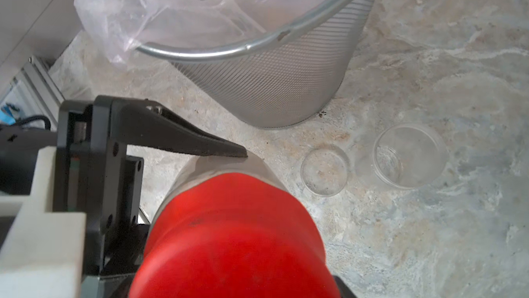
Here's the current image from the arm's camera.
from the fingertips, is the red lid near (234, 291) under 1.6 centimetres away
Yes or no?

no

